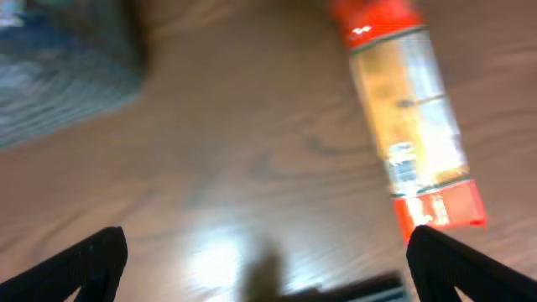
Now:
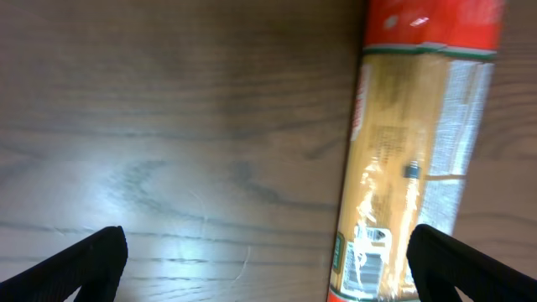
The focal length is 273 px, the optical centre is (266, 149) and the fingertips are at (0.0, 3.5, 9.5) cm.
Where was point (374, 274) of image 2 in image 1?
[413, 172]
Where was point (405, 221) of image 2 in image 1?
[419, 131]
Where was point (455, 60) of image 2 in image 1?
[397, 38]
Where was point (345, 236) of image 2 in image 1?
[383, 158]
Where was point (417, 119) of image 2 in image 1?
[393, 76]
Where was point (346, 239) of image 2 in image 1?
[385, 159]
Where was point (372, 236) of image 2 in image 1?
[401, 149]
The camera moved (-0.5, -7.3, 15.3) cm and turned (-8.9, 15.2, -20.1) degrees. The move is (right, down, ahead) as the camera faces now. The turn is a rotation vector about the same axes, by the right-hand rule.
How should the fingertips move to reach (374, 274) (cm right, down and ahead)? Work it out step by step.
Match in image 1: (413, 172)
Lens distortion: small
Without the rotation = (413, 172) rotated by (8.9, -15.2, 20.1) degrees = (322, 162)
Parallax in y = 162 - 274 = -112 px
Pixels from centre = 162 - 149 = 13 px
Depth = (focal length * move down - pixels from centre * move ahead) / parallax = (273 * (-7.3) - 13 * 15.3) / (-112) = (-1992.9 - 198.9) / (-112) = -2191.8 / (-112) = 19.6 cm
Right of the camera ~ 7.9 cm
Down from the camera ~ 9.1 cm
Offset = (right, down, depth) - fingertips = (7.9, 9.1, 19.6) - (0.0, 3.5, 9.5) = (7.9, 5.6, 10.1) cm
If I closed now, would that point be between the fingertips? no
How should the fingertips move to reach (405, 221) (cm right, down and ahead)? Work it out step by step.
Match in image 1: (419, 131)
Lens distortion: small
Without the rotation = (419, 131) rotated by (8.9, -15.2, 20.1) degrees = (341, 130)
Parallax in y = 130 - 221 = -91 px
Pixels from centre = 130 - 149 = -19 px
Depth = (focal length * move down - pixels from centre * move ahead) / parallax = (273 * (-7.3) - (-19) * 15.3) / (-91) = (-1992.9 - (-290.7)) / (-91) = -1702.2 / (-91) = 18.7 cm
Right of the camera = (x - centre x) * depth / focal length = (405 - 266) * 18.7 / 273 = 9.5 cm
Down from the camera = (y - centre y) * depth / focal length = (221 - 149) * 18.7 / 273 = 4.9 cm
Offset = (right, down, depth) - fingertips = (9.5, 4.9, 18.7) - (0.0, 3.5, 9.5) = (9.5, 1.4, 9.2) cm
If I closed now, would that point be between the fingertips? no
